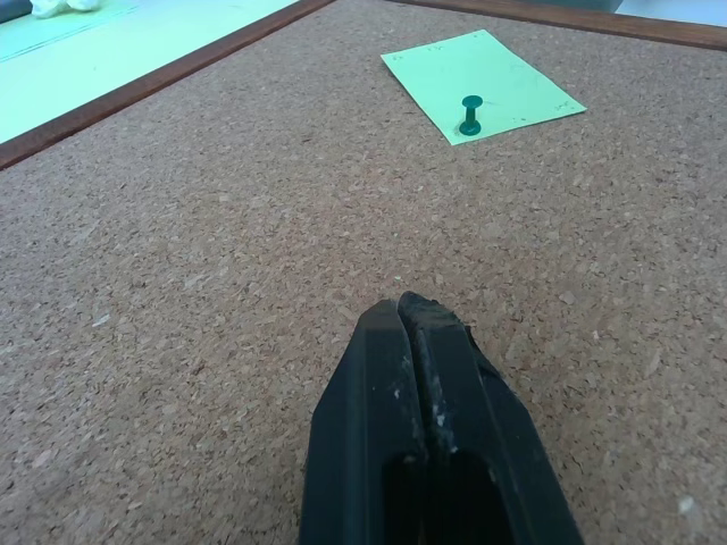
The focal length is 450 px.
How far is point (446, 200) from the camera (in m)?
0.137
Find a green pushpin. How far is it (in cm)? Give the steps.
Pixel: (471, 117)
Edge pixels: (469, 135), (471, 96)
Apparent span = sqrt((471 - 469)**2 + (135 - 96)**2) = 39 px
Actual span ~ 1.4 cm
Distance = focal length * actual span / apparent span = 450 * 1.4 / 39 = 16.2 cm
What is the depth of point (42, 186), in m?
0.168
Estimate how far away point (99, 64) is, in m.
0.277
